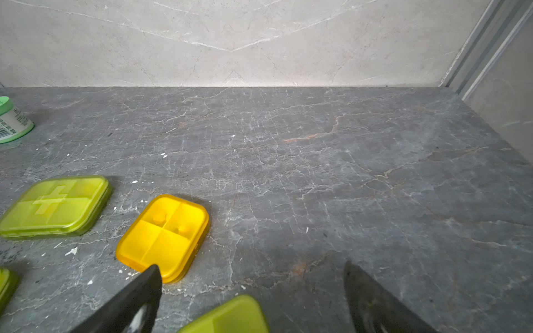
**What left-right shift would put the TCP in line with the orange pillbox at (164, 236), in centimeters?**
left 9.0

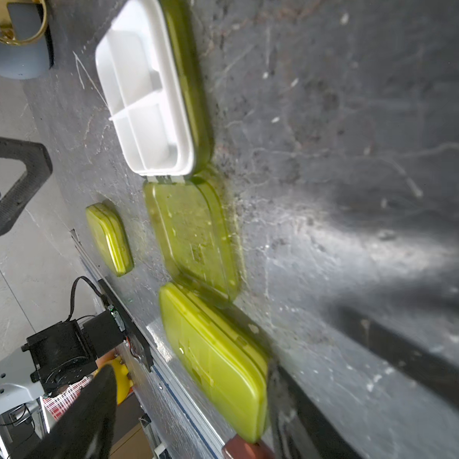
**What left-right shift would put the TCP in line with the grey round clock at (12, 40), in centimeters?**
left 14.9

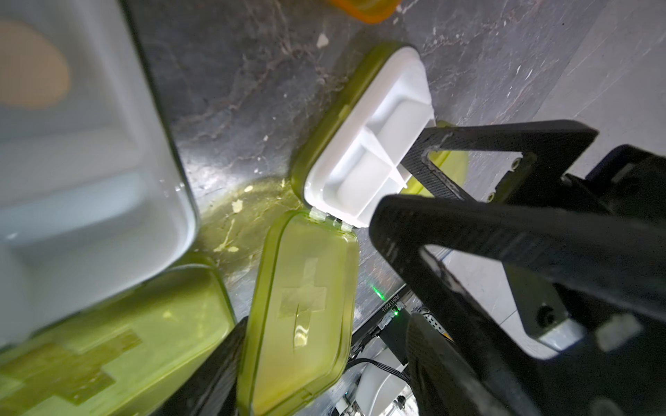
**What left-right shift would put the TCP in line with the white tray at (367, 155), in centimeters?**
right 1.5

